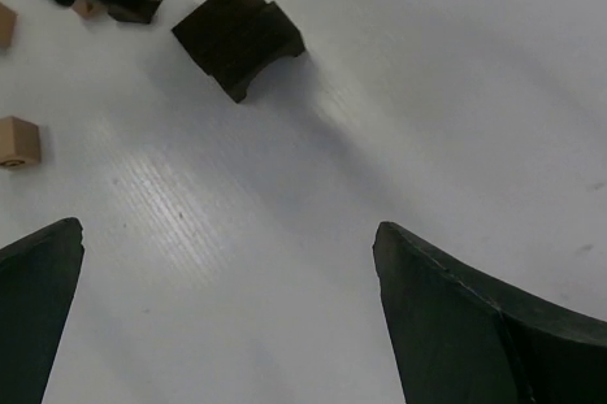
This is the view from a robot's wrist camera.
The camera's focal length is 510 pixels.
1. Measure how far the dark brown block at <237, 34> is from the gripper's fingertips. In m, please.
0.197 meters
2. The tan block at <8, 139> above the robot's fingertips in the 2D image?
Yes
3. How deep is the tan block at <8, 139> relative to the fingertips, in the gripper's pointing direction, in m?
0.159 meters
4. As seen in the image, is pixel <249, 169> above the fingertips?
Yes
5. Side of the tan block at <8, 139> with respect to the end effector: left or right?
Left
